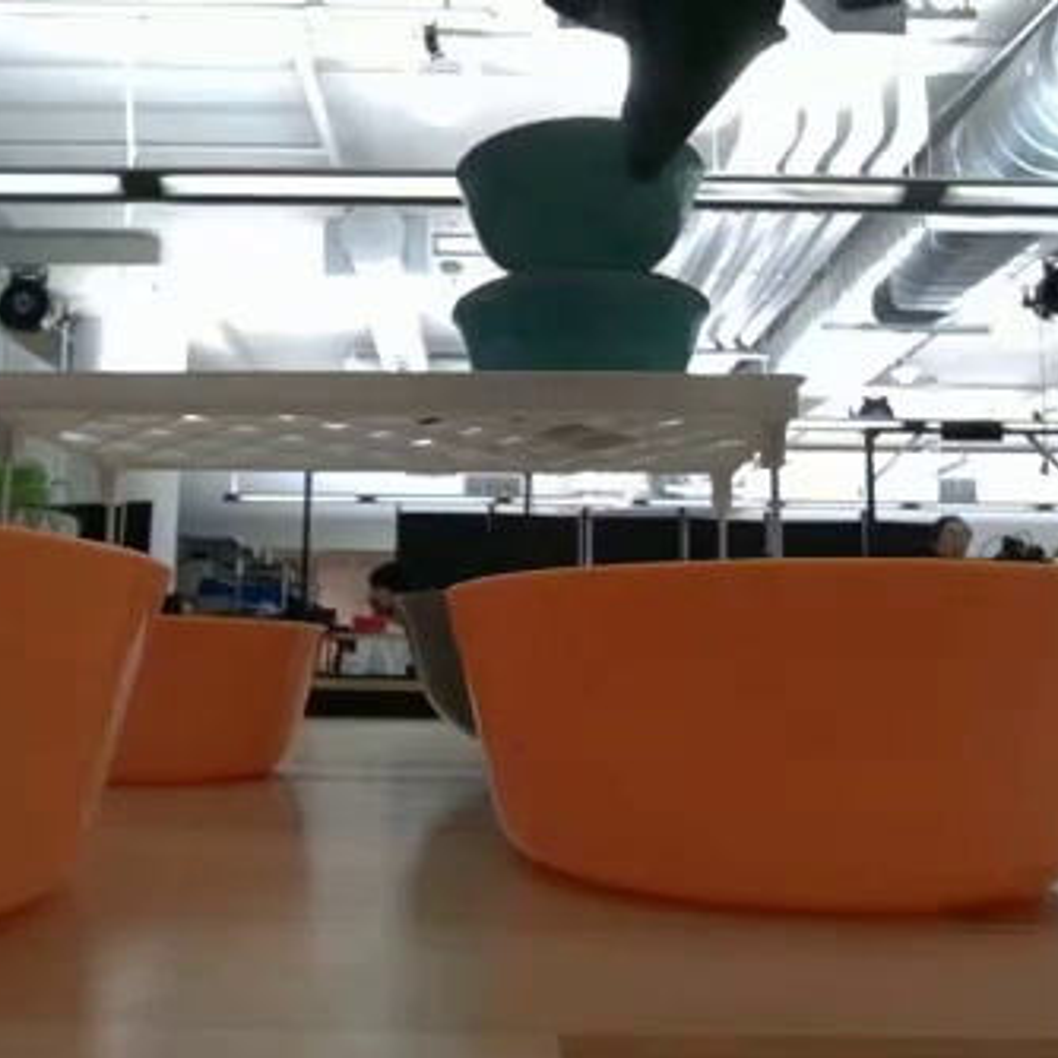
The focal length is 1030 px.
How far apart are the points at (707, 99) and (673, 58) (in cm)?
2.6
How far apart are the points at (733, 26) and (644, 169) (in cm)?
6.5
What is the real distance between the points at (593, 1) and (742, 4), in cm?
12.2
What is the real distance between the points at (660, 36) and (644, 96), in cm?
2.4
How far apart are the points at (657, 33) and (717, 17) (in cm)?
2.7
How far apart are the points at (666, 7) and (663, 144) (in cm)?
5.2
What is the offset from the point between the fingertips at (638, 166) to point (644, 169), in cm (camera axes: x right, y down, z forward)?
0.2, 0.2, -0.3
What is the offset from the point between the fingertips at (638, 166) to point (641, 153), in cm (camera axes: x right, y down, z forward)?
0.0, -0.3, -0.7
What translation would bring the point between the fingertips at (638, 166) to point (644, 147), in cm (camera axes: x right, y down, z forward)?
0.1, -0.5, -0.8
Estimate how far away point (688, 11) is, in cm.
41.8
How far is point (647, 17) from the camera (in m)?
0.441
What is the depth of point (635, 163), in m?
0.449
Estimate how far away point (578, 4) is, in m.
0.509
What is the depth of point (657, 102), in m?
0.436
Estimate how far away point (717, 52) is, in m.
0.437
